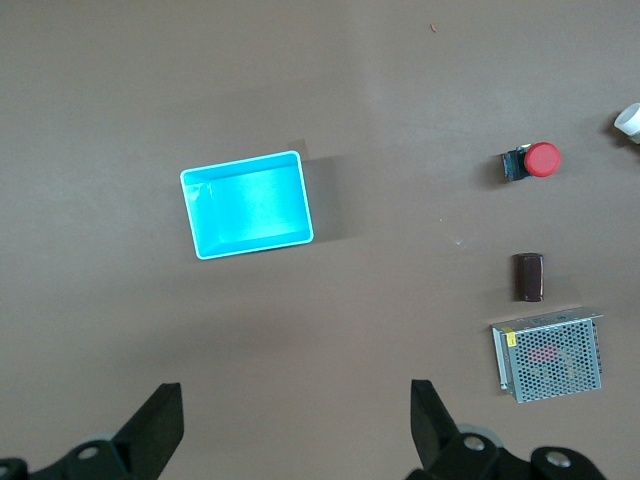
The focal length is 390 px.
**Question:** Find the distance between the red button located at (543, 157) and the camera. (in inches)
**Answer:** It's 17.0 in away.

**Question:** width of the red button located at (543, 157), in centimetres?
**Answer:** 4.0 cm or so.

